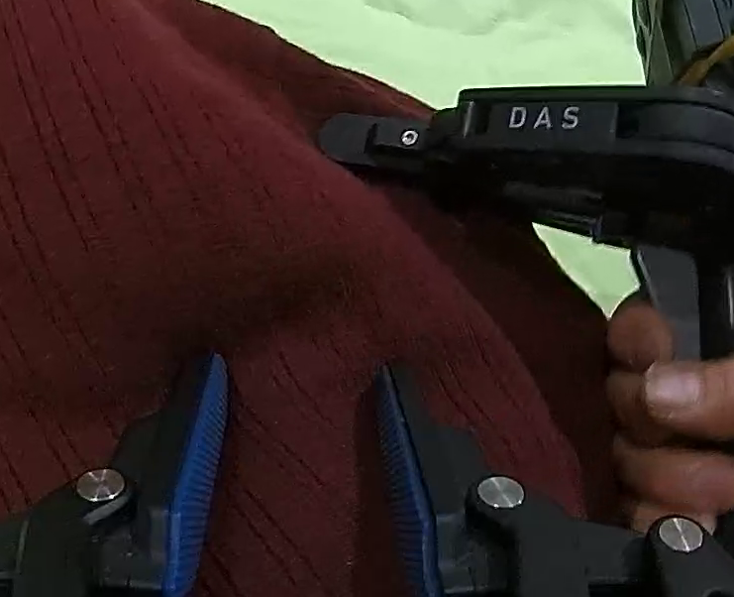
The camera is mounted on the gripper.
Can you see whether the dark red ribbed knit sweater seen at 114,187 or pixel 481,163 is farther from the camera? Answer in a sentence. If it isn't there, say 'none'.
In this photo, of the dark red ribbed knit sweater seen at 114,187 and pixel 481,163, the more distant one is pixel 481,163.

